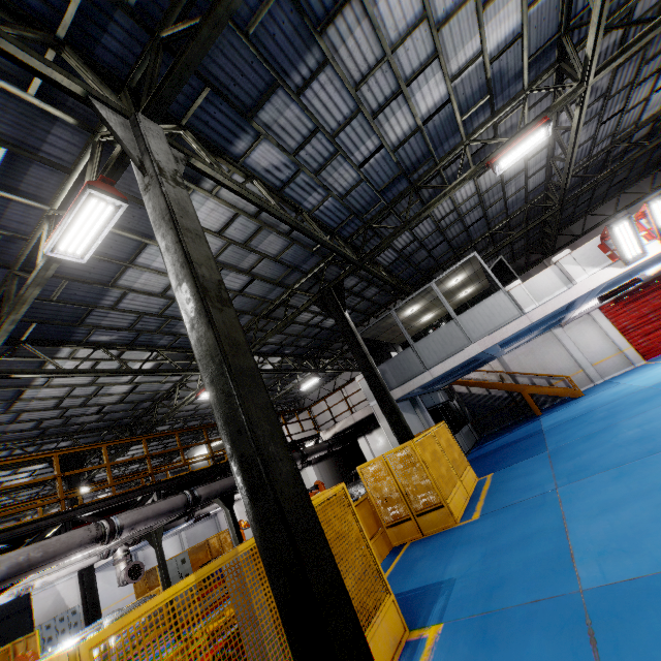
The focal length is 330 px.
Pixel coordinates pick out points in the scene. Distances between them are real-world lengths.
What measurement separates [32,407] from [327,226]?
41.8 feet

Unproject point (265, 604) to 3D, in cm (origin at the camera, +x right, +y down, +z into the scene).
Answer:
(-70, 295, 356)

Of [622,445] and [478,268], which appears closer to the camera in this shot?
[622,445]

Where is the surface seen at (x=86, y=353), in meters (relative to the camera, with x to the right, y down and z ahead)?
(-8.11, 0.77, 10.97)

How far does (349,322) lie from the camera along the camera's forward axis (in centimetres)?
1136

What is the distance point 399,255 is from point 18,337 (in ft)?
44.0

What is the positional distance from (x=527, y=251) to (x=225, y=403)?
80.2ft

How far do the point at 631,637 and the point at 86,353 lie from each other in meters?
13.6

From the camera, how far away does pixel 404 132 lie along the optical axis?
8820mm

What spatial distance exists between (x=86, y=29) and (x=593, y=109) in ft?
49.2

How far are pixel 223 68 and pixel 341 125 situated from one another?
2.92 metres

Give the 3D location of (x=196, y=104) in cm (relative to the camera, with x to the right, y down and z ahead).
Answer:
(-244, -412, 603)

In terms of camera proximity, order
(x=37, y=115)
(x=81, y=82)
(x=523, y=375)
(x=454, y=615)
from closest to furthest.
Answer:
(x=81, y=82), (x=454, y=615), (x=37, y=115), (x=523, y=375)

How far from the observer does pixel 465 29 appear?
7109 millimetres

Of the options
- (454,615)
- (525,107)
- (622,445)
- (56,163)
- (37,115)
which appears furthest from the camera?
(525,107)

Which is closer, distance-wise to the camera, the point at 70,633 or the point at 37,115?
the point at 37,115

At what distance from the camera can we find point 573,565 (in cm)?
454

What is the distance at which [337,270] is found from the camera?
1345 cm

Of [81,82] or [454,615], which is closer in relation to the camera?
[81,82]

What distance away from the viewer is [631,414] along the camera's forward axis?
33.2 feet

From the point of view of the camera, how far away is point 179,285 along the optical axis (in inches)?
150

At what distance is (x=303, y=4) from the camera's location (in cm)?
551

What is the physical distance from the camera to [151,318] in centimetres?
1088
